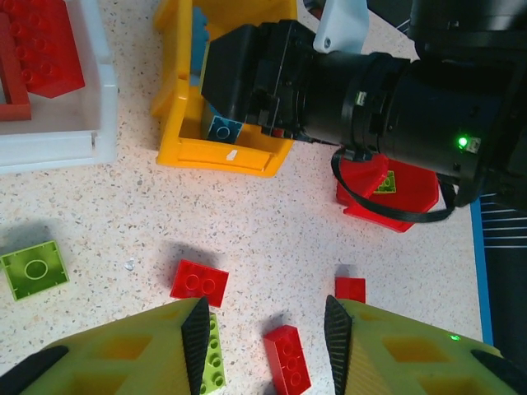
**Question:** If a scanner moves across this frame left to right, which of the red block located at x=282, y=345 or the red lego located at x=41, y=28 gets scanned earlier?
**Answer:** The red lego.

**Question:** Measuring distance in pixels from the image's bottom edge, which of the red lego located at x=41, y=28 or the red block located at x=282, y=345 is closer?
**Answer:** The red block.

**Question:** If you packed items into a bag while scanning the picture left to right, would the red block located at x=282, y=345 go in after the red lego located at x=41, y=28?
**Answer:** Yes.

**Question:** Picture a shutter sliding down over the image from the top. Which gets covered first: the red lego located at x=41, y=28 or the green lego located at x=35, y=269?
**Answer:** The red lego.

